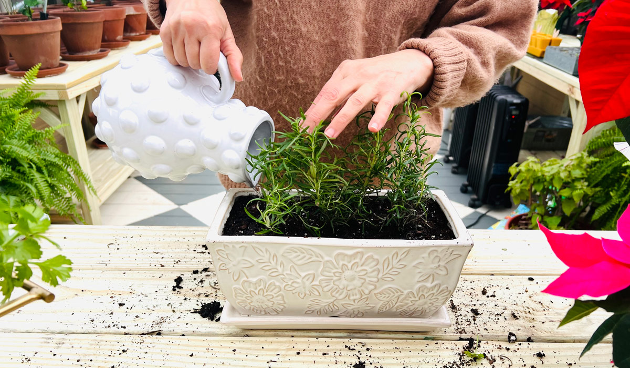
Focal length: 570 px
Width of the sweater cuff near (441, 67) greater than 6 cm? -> Yes.
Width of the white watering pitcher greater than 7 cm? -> Yes.
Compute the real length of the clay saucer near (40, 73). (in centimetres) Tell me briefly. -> I'd put the clay saucer near (40, 73) at 16.0 cm.
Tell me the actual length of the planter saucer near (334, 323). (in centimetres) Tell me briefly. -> I'd guess 25.0 cm.
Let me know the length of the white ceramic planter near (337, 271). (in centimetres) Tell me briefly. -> Probably 24.9 cm.
